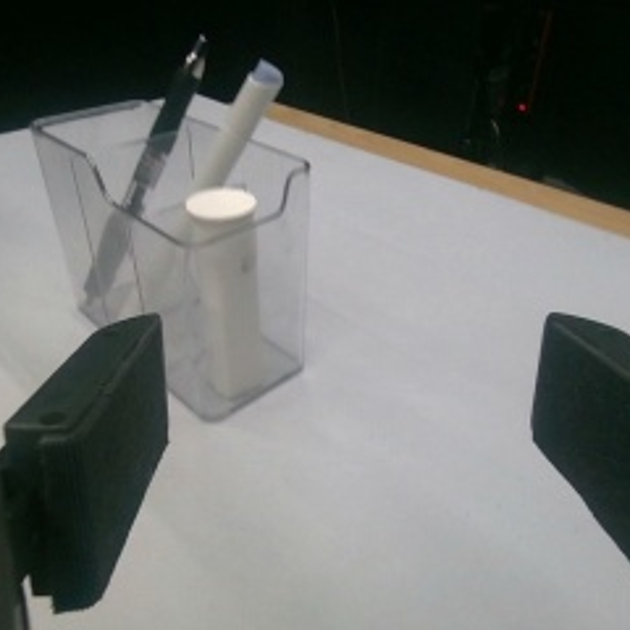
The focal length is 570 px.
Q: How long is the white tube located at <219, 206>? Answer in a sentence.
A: I'd put the white tube located at <219, 206> at 86 mm.
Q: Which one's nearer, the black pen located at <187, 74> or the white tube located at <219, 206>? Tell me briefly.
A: The white tube, it seems.
